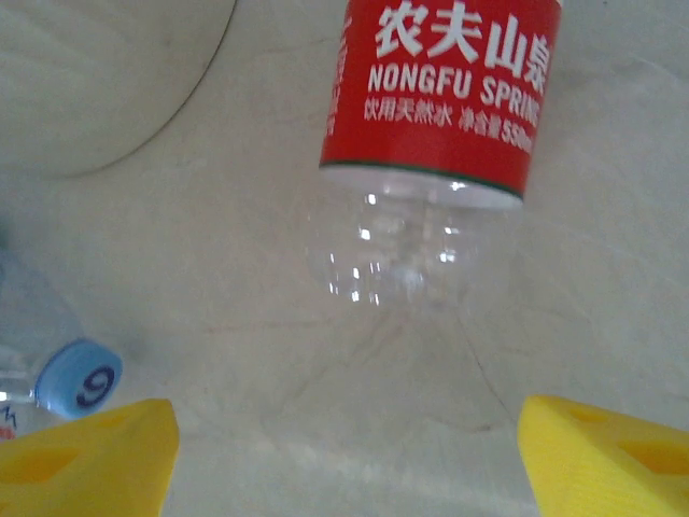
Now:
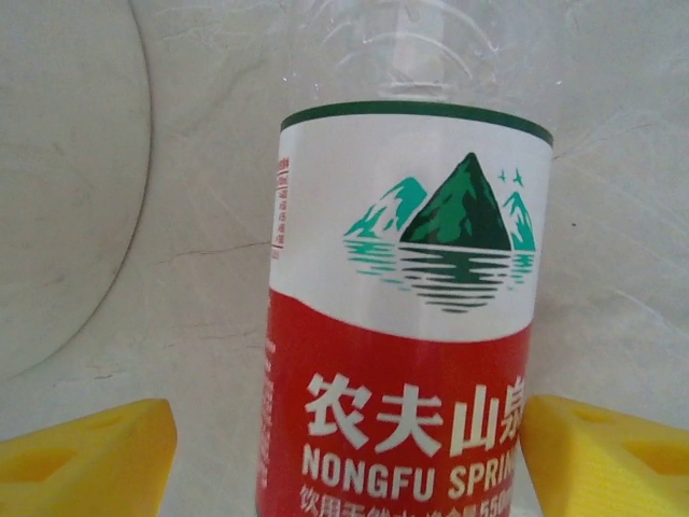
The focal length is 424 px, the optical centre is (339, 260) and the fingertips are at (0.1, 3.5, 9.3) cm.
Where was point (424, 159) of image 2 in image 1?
out of view
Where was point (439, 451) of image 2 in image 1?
[477, 60]
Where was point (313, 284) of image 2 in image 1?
out of view
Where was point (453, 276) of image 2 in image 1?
out of view
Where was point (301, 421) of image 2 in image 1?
[370, 51]
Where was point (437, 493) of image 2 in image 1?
[472, 94]
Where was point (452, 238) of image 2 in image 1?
out of view
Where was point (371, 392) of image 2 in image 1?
[428, 9]
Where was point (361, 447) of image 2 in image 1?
[416, 54]
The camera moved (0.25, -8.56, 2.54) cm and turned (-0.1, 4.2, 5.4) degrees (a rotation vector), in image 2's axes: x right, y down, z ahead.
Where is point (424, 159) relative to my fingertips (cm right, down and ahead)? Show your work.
Same point in image 1: out of view, so can't triangulate
Estimated depth ≈ 7.3 cm
Right of the camera = (x - centre x) × depth / focal length = (424 - 339) × 7.3 / 424 = 1.5 cm
Down from the camera = (y - centre y) × depth / focal length = (159 - 260) × 7.3 / 424 = -1.7 cm
From the fingertips = (right, down, depth) - fingertips = (1.5, -1.7, 7.3) - (0.1, 3.5, 9.3) = (1.4, -5.2, -2.0) cm
Is that point where the fingertips would close? no
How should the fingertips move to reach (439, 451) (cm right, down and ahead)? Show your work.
Same point in image 1: (477, 60)
Lens distortion: small
Corrected for the turn = (477, 60) rotated by (0.1, -4.2, -5.4) degrees = (425, 52)
Shift in y = 52 - 451 = -399 px
Pixels from centre = 52 - 260 = -208 px
Depth = (focal length × move down - pixels from centre × move ahead) / shift = (424 × (-8.56) - (-208) × 2.54) / (-399) = (-3629.44 - (-528.32)) / (-399) = -3101.12 / (-399) = 7.8 cm
Right of the camera = (x - centre x) × depth / focal length = (439 - 339) × 7.8 / 424 = 1.8 cm
Down from the camera = (y - centre y) × depth / focal length = (451 - 260) × 7.8 / 424 = 3.5 cm
From the fingertips = (right, down, depth) - fingertips = (1.8, 3.5, 7.8) - (0.1, 3.5, 9.3) = (1.7, 0.0, -1.5) cm
Is that point where the fingertips would close? yes
